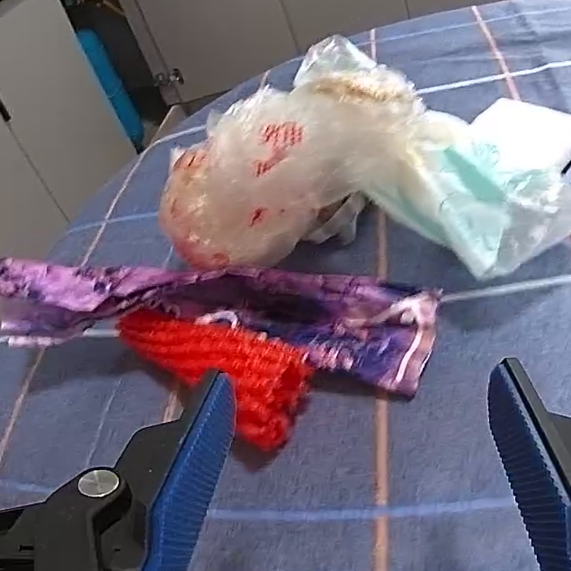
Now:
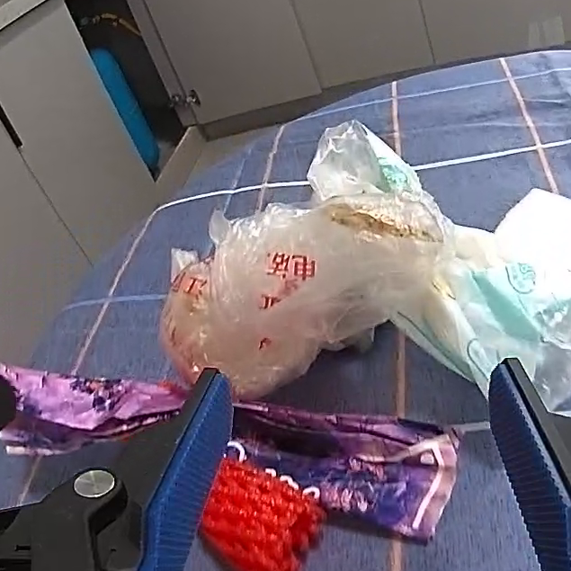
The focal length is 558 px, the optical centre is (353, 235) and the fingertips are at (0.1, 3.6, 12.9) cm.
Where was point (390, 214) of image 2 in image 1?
[367, 82]
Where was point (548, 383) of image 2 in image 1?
[516, 239]
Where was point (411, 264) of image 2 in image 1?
[386, 131]
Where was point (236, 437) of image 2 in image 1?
[228, 309]
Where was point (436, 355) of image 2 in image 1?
[413, 226]
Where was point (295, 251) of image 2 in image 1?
[285, 121]
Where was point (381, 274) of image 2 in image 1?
[360, 142]
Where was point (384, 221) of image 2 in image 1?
[361, 89]
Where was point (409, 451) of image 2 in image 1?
[390, 311]
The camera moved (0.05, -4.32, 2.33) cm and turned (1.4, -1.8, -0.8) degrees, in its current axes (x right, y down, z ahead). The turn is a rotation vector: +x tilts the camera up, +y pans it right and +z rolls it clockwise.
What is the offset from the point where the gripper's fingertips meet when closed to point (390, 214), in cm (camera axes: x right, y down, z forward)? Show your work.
Match in image 1: (367, 82)
Lens distortion: small
Corrected for the turn = (367, 82) rotated by (-1.4, 1.8, 0.8) degrees = (386, 97)
Disparity in y = 97 - 214 = -117 px
Pixels from centre = 97 - 235 = -138 px
Depth = (focal length * move down - pixels from centre * move ahead) / disparity = (558 * (-4.32) - (-138) * 2.33) / (-117) = (-2410.56 - (-321.54)) / (-117) = -2089.02 / (-117) = 17.9 cm
Right of the camera = (x - centre x) * depth / focal length = (390 - 353) * 17.9 / 558 = 1.2 cm
Down from the camera = (y - centre y) * depth / focal length = (214 - 235) * 17.9 / 558 = -0.7 cm
From the fingertips = (right, down, depth) - fingertips = (1.2, -0.7, 17.9) - (0.1, 3.6, 12.9) = (1.1, -4.3, 5.0) cm
Would the fingertips close on that exact spot? no
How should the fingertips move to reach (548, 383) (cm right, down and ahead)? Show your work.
Match in image 1: (516, 239)
Lens distortion: too large to triangulate
Depth ≈ 17.9 cm
Right of the camera ≈ 6.7 cm
Down from the camera ≈ 5.1 cm
From the fingertips = (right, down, depth) - fingertips = (6.7, 5.1, 17.9) - (0.1, 3.6, 12.9) = (6.6, 1.5, 5.0) cm
Would the fingertips close on that exact spot? no
